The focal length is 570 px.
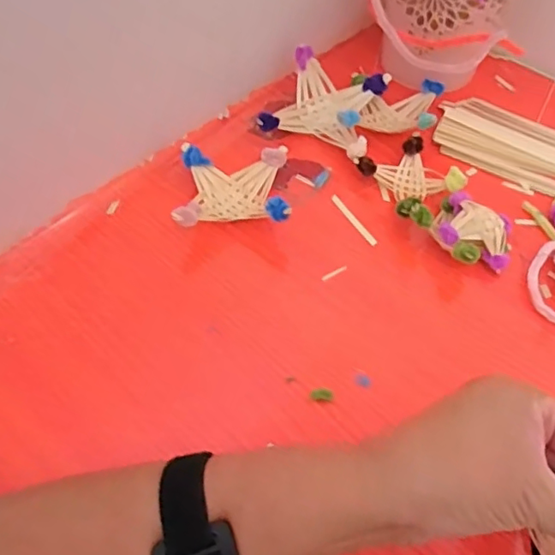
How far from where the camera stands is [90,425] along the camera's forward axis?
35.9cm

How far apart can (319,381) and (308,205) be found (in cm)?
15.6

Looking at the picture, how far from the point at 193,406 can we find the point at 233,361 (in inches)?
1.58

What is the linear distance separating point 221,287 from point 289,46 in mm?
245

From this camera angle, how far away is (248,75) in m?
0.51

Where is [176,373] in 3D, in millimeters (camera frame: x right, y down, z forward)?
(-67, 65, 385)

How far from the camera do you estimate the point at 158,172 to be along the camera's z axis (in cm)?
47.9

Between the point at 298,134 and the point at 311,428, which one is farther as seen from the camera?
the point at 298,134

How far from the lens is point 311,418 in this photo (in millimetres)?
363

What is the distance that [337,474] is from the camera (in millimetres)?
251

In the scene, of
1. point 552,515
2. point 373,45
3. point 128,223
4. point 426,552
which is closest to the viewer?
point 552,515

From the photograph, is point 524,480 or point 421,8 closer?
point 524,480

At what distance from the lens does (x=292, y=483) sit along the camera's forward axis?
0.826ft

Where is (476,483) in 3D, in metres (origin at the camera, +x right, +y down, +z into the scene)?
(0.083, 0.086, 0.238)

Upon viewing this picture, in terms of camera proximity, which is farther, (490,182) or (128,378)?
(490,182)

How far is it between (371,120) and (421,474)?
0.36 m

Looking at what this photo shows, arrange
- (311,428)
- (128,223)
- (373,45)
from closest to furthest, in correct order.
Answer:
(311,428)
(128,223)
(373,45)

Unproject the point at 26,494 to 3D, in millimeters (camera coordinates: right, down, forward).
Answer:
(-119, 103, 272)

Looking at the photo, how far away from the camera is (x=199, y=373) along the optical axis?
385 mm

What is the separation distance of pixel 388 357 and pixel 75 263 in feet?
0.79

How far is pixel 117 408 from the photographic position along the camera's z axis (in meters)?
0.37

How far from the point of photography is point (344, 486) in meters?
0.25

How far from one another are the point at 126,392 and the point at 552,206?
35.8 centimetres
